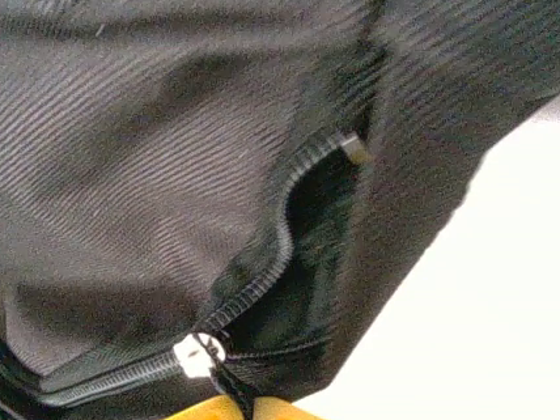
<question>Depth of pixel column 522, row 296 from the viewer? Reply in plain English.</question>
<answer>I'd say 0.150 meters.</answer>
<question>If I'm looking through this camera, how far away is the zipper at column 271, row 270? Reply in plain English.</question>
<answer>Looks like 0.091 meters.</answer>
<question>In this image, is pixel column 411, row 145 over 0.05 meters away from the camera? Yes or no?</question>
<answer>Yes</answer>
<question>Give me the depth of pixel column 253, row 367. Reply in plain English.</question>
<answer>That's 0.095 meters.</answer>
<question>What's the camera depth reading for pixel column 300, row 200? Reply in plain English.</question>
<answer>Around 0.086 meters.</answer>
<question>please estimate depth for pixel column 279, row 335
Reply in plain English.</question>
<answer>I'd estimate 0.095 meters.</answer>
<question>Need depth of pixel column 107, row 415 from the camera. Reply in plain English.</question>
<answer>0.152 meters from the camera.</answer>
